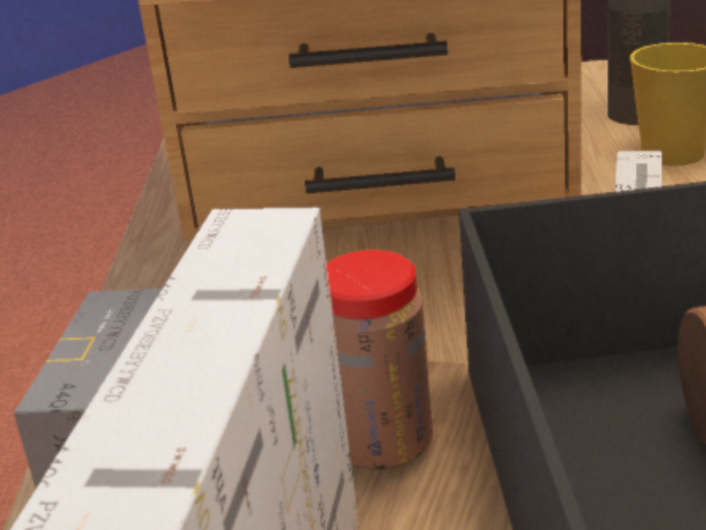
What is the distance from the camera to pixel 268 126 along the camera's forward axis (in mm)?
869

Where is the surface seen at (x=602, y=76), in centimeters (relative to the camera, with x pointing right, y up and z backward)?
(28.0, 21.2, -119.5)

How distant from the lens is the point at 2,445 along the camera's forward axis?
1.93 m

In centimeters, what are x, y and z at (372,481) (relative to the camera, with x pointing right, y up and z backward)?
(1.1, -12.4, -62.9)

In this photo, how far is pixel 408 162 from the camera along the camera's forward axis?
885 mm

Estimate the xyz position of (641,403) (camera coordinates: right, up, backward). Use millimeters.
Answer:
(178, -86, -658)

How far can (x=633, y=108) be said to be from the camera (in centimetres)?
105.3

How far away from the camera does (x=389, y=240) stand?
0.89 metres

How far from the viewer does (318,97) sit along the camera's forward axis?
0.86 m

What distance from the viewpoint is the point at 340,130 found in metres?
0.87

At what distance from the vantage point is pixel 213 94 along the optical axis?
856 mm

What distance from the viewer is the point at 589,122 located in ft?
3.54
